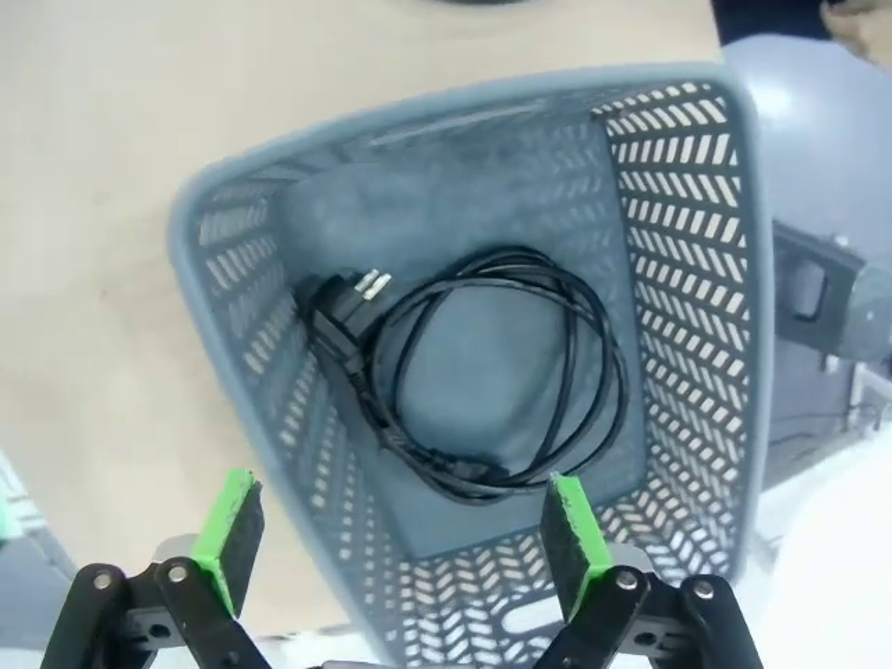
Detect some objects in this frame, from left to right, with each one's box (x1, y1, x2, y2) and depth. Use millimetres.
gray plastic basket: [170, 66, 772, 665], 255 mm
black power cable: [304, 247, 629, 506], 273 mm

